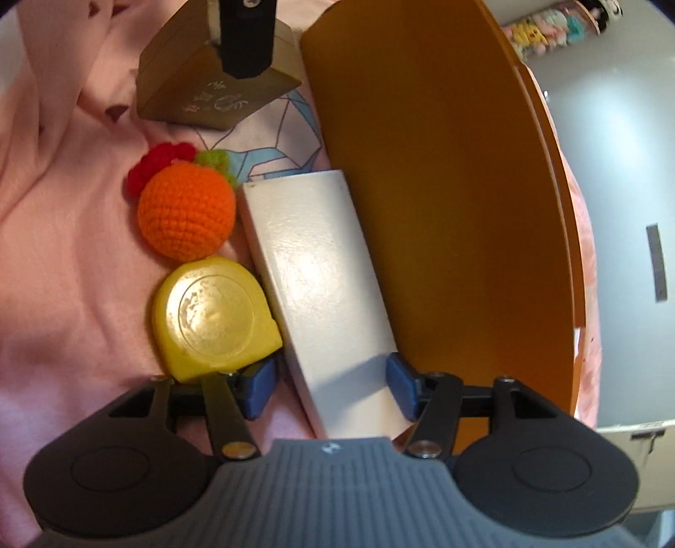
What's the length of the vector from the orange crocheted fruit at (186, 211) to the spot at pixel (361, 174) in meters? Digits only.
0.097
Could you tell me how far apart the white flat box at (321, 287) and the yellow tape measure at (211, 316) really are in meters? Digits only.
0.051
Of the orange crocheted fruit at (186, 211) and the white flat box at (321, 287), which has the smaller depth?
orange crocheted fruit
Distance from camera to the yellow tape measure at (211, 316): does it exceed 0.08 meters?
yes
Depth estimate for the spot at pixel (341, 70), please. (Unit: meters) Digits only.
0.152
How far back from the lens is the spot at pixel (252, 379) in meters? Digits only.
0.098
